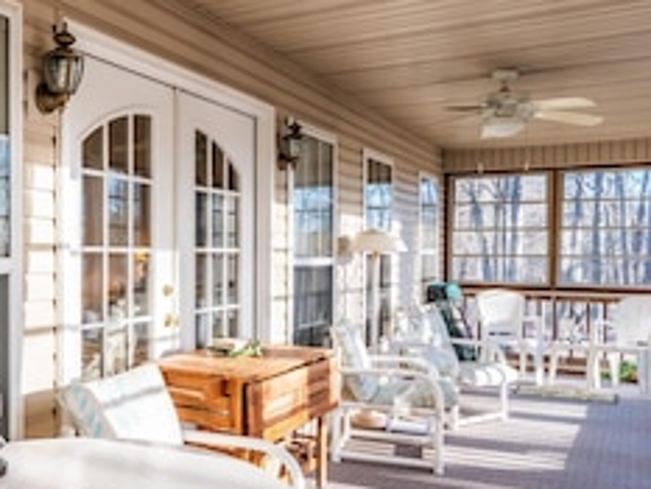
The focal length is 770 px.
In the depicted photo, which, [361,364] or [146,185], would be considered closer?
[146,185]

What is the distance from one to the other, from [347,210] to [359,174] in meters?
0.45

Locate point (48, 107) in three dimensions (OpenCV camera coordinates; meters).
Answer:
(-1.03, -0.51, 2.74)

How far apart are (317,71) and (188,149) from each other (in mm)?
1763

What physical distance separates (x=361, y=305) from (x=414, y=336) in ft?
1.92

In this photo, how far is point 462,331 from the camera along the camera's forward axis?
671 cm

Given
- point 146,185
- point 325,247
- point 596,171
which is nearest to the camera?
point 146,185

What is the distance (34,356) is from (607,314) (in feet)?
24.8

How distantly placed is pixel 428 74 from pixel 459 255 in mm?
4177

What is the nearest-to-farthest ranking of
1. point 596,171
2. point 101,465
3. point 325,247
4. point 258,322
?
point 101,465 → point 258,322 → point 325,247 → point 596,171

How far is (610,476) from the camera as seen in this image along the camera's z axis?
4.76 metres

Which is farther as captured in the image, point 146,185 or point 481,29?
point 481,29

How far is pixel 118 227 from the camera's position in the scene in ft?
11.0

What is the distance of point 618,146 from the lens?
29.5ft

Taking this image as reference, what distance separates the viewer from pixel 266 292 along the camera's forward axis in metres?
4.65

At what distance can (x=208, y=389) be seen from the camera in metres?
3.20

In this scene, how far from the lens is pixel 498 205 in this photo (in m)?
9.42

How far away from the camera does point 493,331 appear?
886 cm

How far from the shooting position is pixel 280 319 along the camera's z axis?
4.89m

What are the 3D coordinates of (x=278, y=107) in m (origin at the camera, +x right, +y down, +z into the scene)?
(-0.33, -0.84, 4.85)

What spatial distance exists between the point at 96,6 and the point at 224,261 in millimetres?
1651

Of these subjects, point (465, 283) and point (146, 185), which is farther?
point (465, 283)

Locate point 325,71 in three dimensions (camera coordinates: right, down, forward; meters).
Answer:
(-0.05, -1.17, 5.39)
